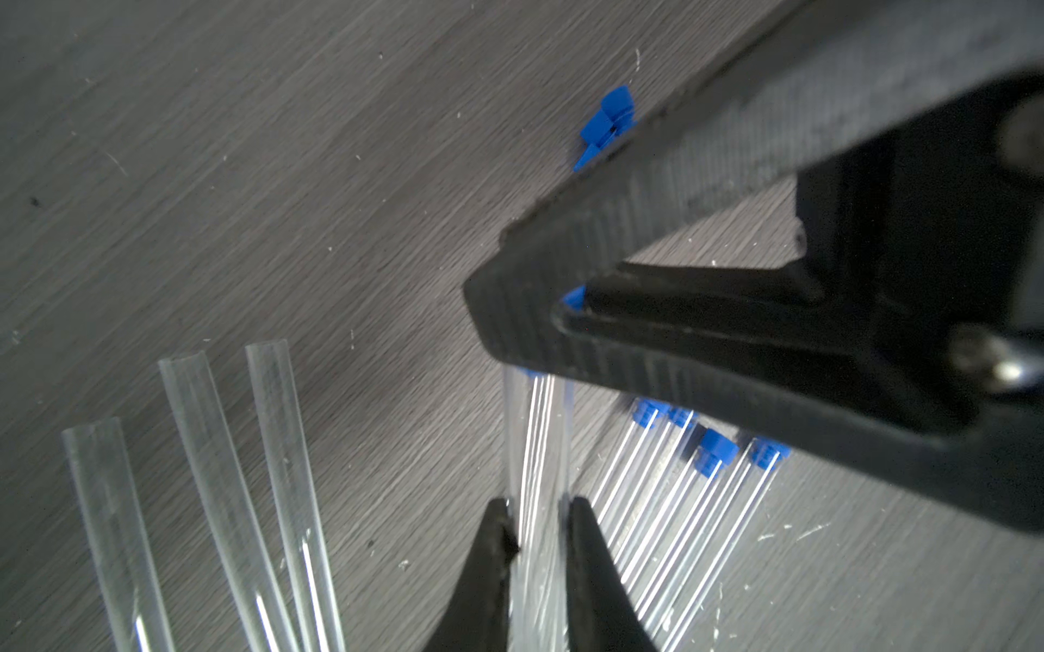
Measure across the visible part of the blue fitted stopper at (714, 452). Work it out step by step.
Real size ≈ 2.1 cm
Edges: (701, 473), (725, 436)
Apparent size = sqrt((725 - 701)^2 + (473 - 436)^2) = 44 px
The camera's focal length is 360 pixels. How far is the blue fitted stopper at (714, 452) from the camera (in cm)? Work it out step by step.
Depth = focal length * real size / apparent size = 360 * 2.1 / 44 = 17.2 cm
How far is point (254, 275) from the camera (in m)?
0.172
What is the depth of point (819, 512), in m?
0.196
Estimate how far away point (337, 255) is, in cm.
17.6
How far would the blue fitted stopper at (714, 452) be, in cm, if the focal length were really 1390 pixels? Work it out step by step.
Depth = focal length * real size / apparent size = 1390 * 2.1 / 44 = 66.3 cm
